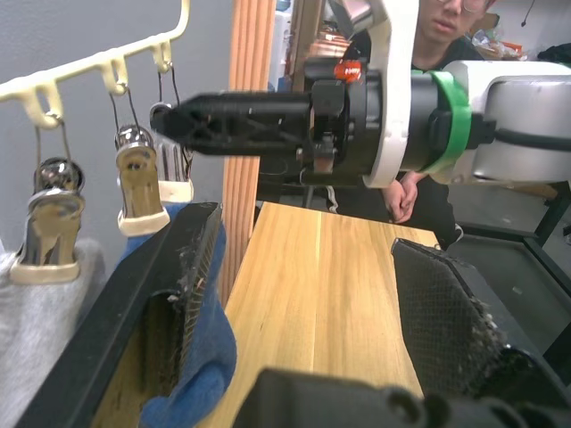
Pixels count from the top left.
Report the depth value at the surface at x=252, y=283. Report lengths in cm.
Its depth is about 48.1 centimetres.

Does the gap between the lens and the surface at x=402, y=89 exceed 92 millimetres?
Yes

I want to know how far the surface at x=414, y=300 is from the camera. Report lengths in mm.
I'd estimate 89 millimetres.

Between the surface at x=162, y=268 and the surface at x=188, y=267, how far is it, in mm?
I'd say 5 millimetres.

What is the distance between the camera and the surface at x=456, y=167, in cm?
About 17.3 centimetres.

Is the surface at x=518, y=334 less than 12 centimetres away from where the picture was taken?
Yes

